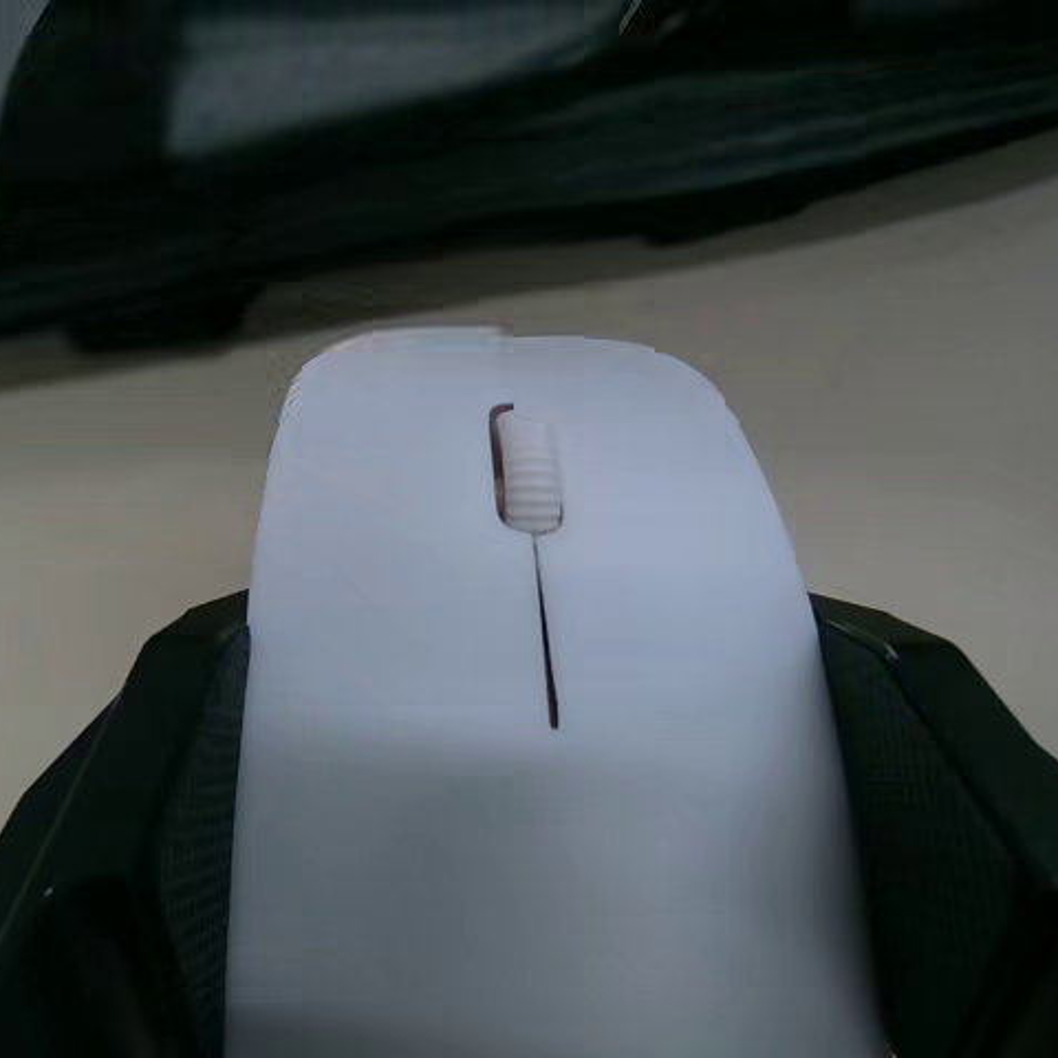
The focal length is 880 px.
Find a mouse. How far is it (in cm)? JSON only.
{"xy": [543, 825], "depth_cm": 6.7}
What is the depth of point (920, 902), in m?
0.062
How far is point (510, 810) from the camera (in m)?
0.068
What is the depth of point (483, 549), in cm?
8.0
